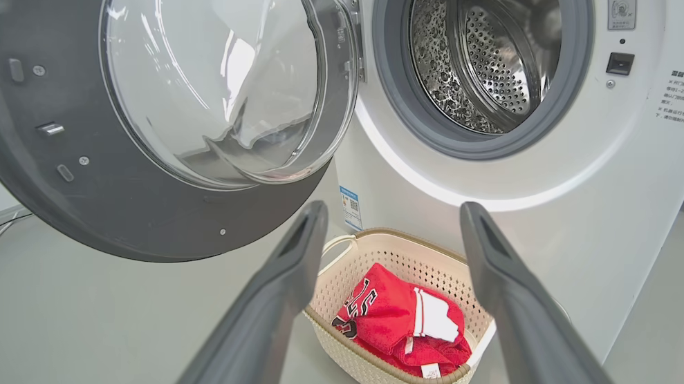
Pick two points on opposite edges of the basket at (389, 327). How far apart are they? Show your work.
Actual size ≈ 23.3 cm
Edge pixels: (361, 383), (432, 245)
Apparent size = sqrt((432 - 361)^2 + (383 - 245)^2) = 155 px
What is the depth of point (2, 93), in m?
0.211
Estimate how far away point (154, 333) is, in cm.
61.6
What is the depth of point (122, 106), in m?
0.273
